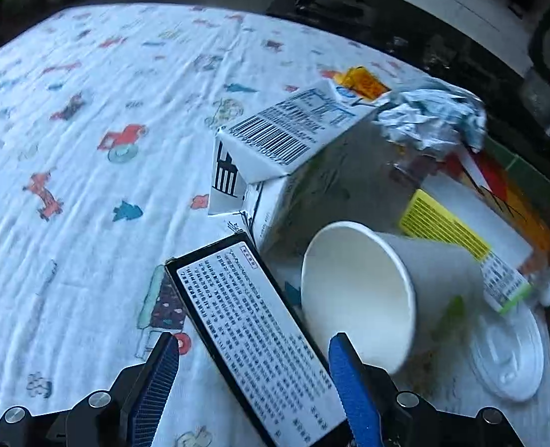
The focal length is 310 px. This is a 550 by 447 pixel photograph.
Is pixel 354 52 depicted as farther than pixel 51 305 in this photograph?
Yes

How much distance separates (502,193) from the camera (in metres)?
0.187

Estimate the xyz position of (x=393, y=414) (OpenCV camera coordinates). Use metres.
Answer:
(0.033, 0.050, 0.067)

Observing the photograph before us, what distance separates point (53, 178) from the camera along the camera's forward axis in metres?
0.171

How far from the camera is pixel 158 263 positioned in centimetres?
15.5

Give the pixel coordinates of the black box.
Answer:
(257,353)

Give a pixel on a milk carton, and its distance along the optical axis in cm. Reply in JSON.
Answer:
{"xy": [292, 163], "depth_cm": 12.6}

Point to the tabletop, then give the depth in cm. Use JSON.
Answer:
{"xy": [2, 188], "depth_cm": 15.6}

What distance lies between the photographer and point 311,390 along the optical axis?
0.410 ft

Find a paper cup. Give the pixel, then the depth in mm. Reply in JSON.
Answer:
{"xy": [372, 288], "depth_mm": 129}

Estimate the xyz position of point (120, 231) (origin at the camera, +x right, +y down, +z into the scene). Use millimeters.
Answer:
(-88, 3, 160)

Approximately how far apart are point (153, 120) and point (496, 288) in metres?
0.277

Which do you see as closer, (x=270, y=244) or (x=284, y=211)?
(x=284, y=211)

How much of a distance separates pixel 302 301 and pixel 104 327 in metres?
0.102

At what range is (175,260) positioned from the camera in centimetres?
14.0

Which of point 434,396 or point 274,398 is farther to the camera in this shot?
point 434,396

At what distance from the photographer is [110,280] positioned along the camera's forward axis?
0.142 m

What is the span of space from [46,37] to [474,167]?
590 millimetres

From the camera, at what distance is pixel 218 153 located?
13.9 centimetres

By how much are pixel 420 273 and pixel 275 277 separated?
8.3 cm

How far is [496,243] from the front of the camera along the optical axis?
18.5cm
